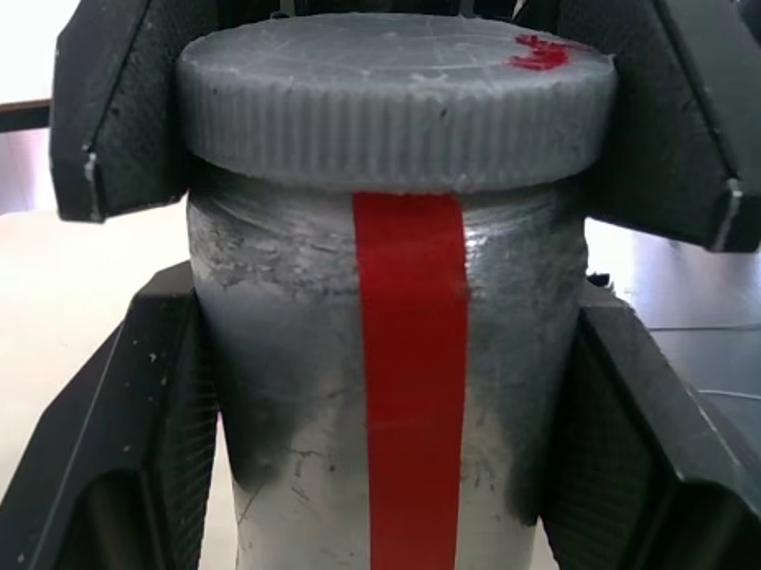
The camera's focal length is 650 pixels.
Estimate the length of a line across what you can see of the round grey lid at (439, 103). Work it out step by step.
True span ≈ 4.2 cm
Edges: (180, 103), (611, 103)
Span in the image = 611 - 180 = 431 px
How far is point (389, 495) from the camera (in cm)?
6.9
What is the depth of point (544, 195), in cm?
6.2
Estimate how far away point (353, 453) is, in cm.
6.8
